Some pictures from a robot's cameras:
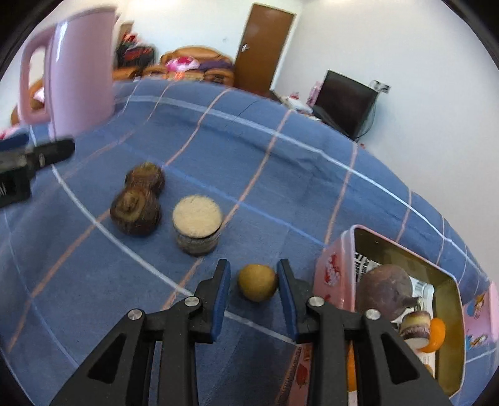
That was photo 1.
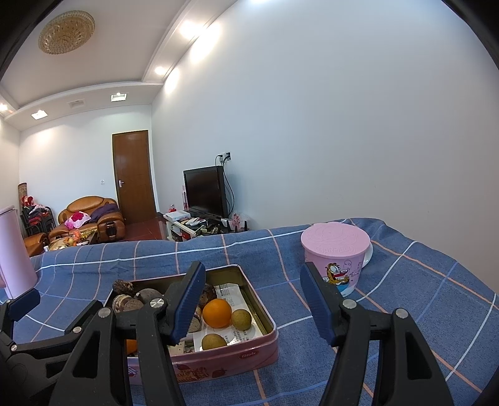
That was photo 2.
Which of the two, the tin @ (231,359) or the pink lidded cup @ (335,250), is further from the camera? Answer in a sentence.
As for the tin @ (231,359) and the pink lidded cup @ (335,250), the farther away is the pink lidded cup.
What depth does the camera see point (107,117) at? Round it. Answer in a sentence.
The range from the camera to point (107,117) is 296 centimetres.
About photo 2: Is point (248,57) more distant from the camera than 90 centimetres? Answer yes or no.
Yes.
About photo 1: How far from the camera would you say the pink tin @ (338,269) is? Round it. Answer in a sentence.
From the look of it, the pink tin @ (338,269) is 11 centimetres from the camera.
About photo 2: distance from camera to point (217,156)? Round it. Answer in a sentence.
The camera is separated from point (217,156) by 173 centimetres.
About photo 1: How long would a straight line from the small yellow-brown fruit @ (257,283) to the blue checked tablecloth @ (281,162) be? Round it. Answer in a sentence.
In the real scene, the small yellow-brown fruit @ (257,283) and the blue checked tablecloth @ (281,162) are separated by 13 centimetres, point to point.
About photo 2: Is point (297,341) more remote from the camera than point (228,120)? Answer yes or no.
No.
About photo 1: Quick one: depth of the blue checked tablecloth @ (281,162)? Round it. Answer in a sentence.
The depth of the blue checked tablecloth @ (281,162) is 19 centimetres.
